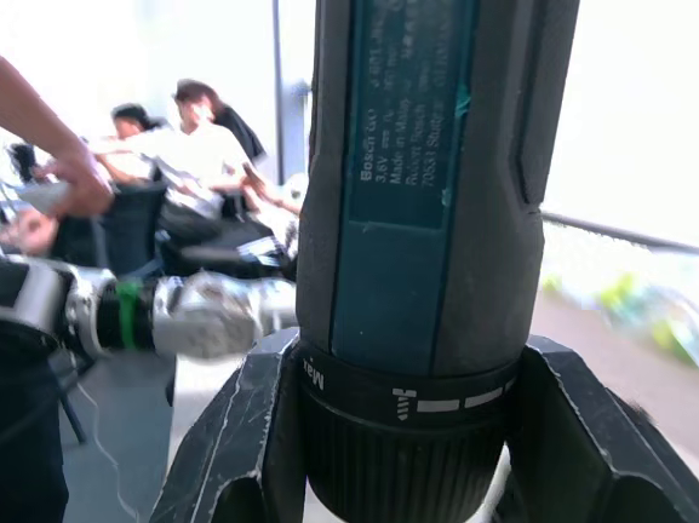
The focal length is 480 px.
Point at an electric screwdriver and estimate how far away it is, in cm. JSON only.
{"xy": [439, 91], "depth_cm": 5.9}
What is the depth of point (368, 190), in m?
0.063
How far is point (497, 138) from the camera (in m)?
0.060
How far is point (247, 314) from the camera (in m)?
0.390
